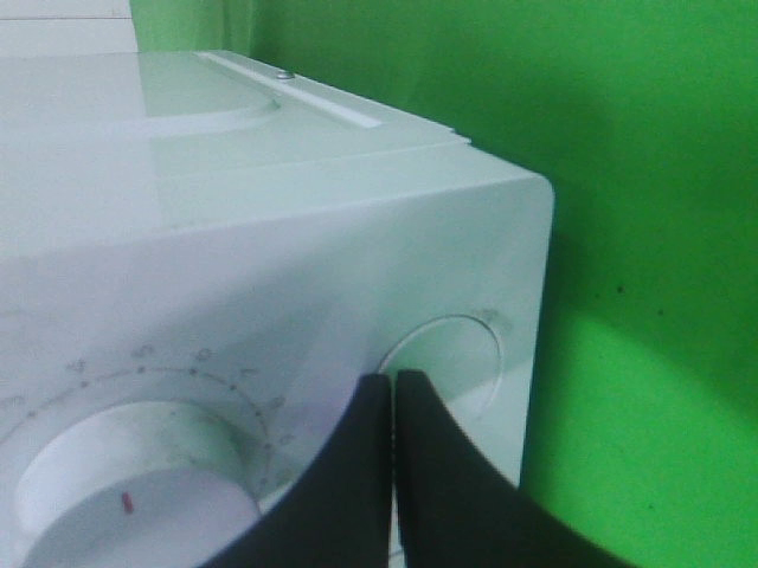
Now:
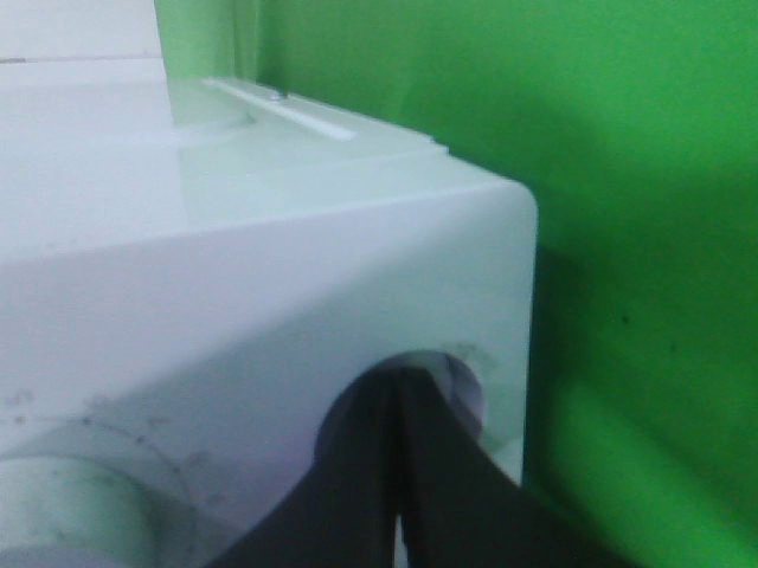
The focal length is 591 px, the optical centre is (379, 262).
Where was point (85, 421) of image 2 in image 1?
[192, 371]
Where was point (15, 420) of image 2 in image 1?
[139, 370]
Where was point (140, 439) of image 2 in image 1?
[233, 386]
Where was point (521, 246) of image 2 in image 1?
[539, 228]
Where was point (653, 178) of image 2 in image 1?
[651, 173]
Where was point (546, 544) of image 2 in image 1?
on the gripper
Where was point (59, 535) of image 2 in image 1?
[191, 460]
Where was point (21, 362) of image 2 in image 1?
[149, 323]
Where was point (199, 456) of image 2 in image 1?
[277, 400]
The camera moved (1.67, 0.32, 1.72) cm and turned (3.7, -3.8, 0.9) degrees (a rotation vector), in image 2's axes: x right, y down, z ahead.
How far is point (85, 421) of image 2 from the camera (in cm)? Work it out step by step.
Match in image 1: (192, 371)
Lens distortion: small
Without the rotation = (192, 371) rotated by (-3.7, 3.8, -0.9) degrees = (234, 411)
Parallax in x = 234 - 85 = 149 px
Pixels from centre = 234 - 379 = -145 px
Depth = (focal length · move right - pixels from centre · move ahead) / parallax = (591 · 1.67 - (-145) · 1.72) / 149 = (986.97 - (-249.4)) / 149 = 1236.37 / 149 = 8.3 cm
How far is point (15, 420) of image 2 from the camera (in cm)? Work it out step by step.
Match in image 1: (139, 370)
Lens distortion: small
Without the rotation = (139, 370) rotated by (-3.7, 3.8, -0.9) degrees = (183, 410)
Parallax in x = 183 - 15 = 168 px
Pixels from centre = 183 - 379 = -196 px
Depth = (focal length · move right - pixels from centre · move ahead) / parallax = (591 · 1.67 - (-196) · 1.72) / 168 = (986.97 - (-337.12)) / 168 = 1324.09 / 168 = 7.9 cm
